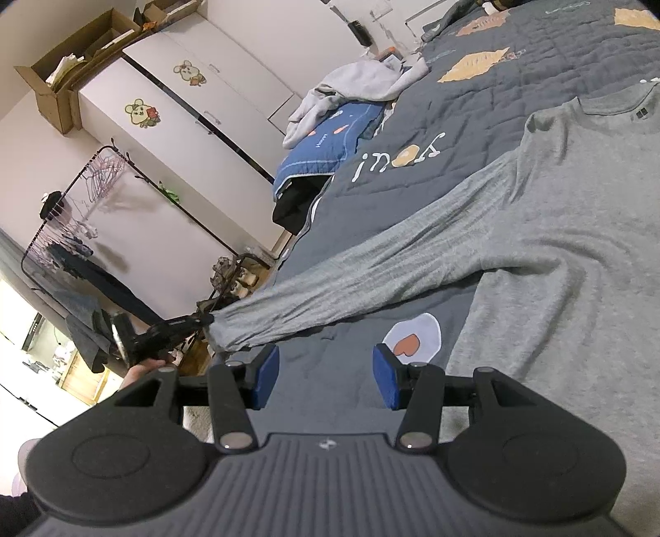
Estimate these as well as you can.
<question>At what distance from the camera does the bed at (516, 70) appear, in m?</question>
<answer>roughly 0.418 metres</answer>
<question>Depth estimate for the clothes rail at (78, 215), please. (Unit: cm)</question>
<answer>roughly 155.0 centimetres</answer>
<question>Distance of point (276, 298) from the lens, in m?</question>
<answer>roughly 0.473 metres</answer>
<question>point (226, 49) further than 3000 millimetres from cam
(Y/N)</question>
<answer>N</answer>
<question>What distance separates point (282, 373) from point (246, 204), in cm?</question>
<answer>roughly 166.0 centimetres</answer>
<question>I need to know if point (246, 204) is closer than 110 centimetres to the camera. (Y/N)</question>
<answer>N</answer>
